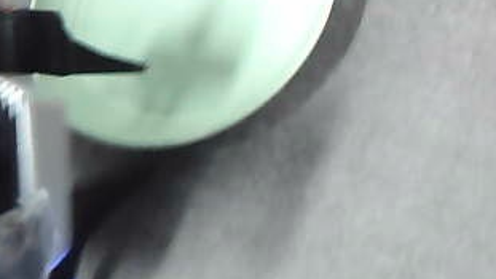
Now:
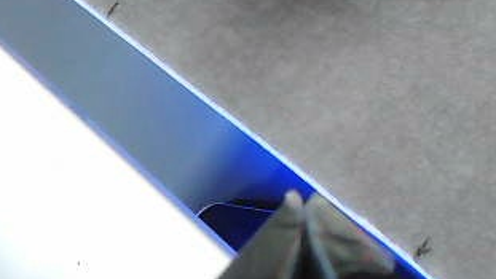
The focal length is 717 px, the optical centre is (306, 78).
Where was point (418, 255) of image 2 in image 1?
out of view
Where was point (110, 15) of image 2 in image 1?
out of view
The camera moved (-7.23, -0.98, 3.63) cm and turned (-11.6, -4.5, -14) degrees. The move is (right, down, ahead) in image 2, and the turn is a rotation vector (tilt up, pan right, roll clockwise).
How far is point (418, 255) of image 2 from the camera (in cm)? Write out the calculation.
Same point in image 1: out of view, so can't triangulate
Depth by eye: about 32.3 cm
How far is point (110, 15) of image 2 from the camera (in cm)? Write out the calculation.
Same point in image 1: out of view, so can't triangulate
Depth by eye: about 40.8 cm
